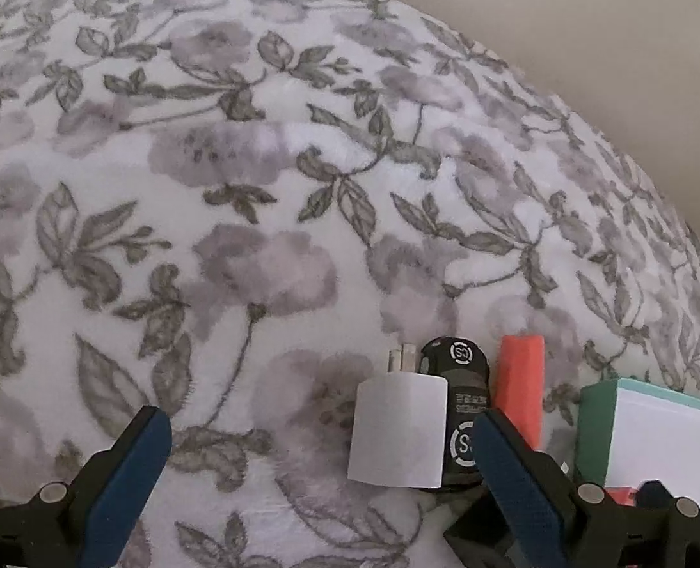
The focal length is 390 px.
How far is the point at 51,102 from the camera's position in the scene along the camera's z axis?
7.07 inches

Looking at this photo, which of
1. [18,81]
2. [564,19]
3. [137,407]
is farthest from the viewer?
[564,19]

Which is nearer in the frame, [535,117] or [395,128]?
[395,128]

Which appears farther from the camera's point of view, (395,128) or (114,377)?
(395,128)

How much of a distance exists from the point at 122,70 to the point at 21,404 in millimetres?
215

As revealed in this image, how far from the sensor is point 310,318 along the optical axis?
177 millimetres

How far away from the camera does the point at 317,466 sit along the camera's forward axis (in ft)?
0.500

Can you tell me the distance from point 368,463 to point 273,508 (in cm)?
4.7

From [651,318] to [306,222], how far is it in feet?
0.928

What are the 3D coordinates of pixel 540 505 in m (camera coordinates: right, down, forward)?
(0.043, 0.048, 0.069)

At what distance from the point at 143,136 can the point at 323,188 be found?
0.337ft

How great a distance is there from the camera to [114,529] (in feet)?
0.202

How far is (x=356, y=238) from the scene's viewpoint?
19.9cm

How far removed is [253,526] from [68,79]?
0.954ft

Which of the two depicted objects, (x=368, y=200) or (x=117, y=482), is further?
(x=368, y=200)

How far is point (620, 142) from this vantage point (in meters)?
0.376

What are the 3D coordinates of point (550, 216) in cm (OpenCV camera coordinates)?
(14.2, -4.8, 25.0)

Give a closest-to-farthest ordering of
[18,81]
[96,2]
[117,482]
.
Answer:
[117,482] → [18,81] → [96,2]

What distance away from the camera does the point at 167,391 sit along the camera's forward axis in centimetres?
14.5

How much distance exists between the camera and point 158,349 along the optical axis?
5.94 inches

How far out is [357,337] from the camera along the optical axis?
180mm

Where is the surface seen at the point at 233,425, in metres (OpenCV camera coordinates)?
(-0.047, 0.058, 0.149)

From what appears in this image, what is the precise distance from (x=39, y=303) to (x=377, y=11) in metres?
0.357
